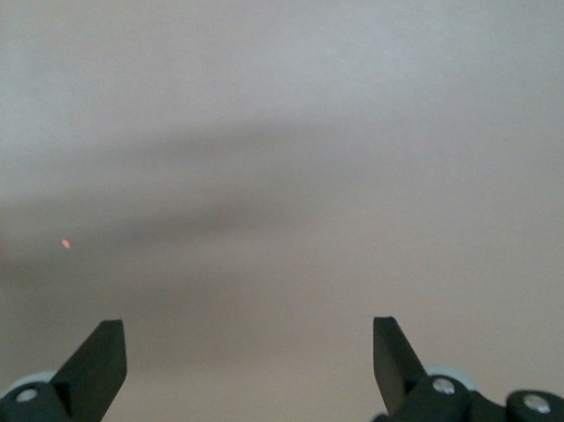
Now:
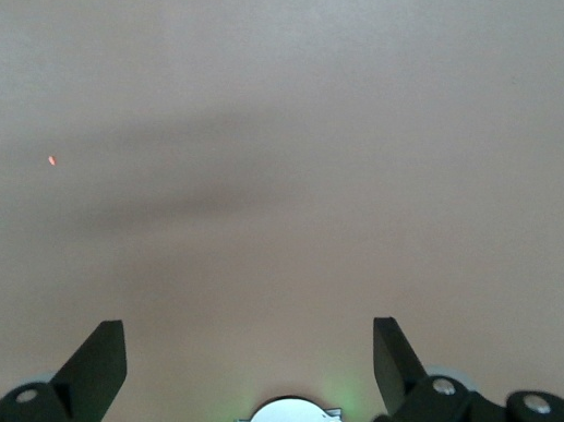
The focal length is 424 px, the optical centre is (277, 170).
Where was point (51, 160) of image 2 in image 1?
[66, 244]
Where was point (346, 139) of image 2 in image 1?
[371, 228]
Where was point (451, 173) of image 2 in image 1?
[487, 266]
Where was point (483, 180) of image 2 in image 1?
[524, 274]
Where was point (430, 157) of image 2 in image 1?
[463, 249]
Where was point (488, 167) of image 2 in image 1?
[529, 260]
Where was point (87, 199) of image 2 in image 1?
[100, 284]
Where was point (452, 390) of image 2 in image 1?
on the gripper
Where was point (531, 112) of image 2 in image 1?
out of view
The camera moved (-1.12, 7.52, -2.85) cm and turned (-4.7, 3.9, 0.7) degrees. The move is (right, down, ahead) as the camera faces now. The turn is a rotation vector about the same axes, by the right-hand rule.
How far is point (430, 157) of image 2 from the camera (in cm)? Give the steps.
In image 1: (463, 249)
Lens distortion: small
With the camera's turn undone = (463, 249) rotated by (4.7, -3.9, -0.7) degrees = (428, 210)
Shift in y = 210 - 157 = 53 px
Pixels from centre = 210 - 170 = 40 px
Depth = (focal length * move down - pixels from centre * move ahead) / shift = (424 * 7.52 - 40 * (-2.85)) / 53 = (3188.48 - (-114)) / 53 = 3302.48 / 53 = 62.3 cm
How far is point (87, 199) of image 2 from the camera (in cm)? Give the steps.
In image 1: (100, 284)
Lens distortion: small
With the camera's turn undone = (100, 284) rotated by (4.7, -3.9, -0.7) degrees = (70, 253)
Shift in y = 253 - 199 = 54 px
Pixels from centre = 253 - 170 = 83 px
Depth = (focal length * move down - pixels from centre * move ahead) / shift = (424 * 7.52 - 83 * (-2.85)) / 54 = (3188.48 - (-236.55)) / 54 = 3425.03 / 54 = 63.4 cm
